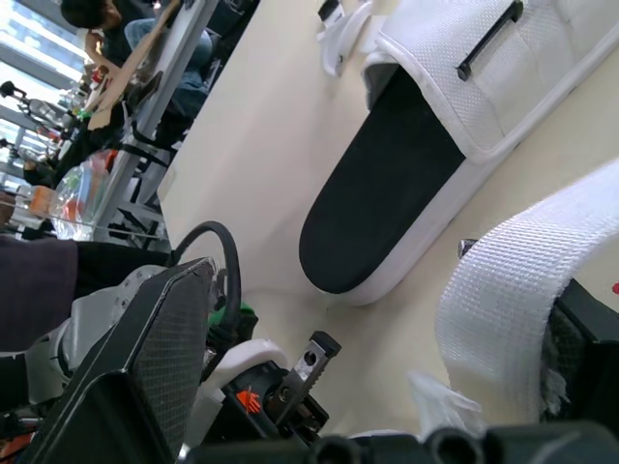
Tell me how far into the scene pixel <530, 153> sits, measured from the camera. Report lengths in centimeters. Maybe 16.8 cm.
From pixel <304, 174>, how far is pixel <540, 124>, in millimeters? Around 174 mm.
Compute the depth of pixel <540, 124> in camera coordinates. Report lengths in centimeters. Its depth is about 16.8 cm.
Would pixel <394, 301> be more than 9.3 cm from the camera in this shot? yes
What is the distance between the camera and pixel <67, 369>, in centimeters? Somewhere near 29.1 cm.
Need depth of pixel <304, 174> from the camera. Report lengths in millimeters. Roughly 304 mm.
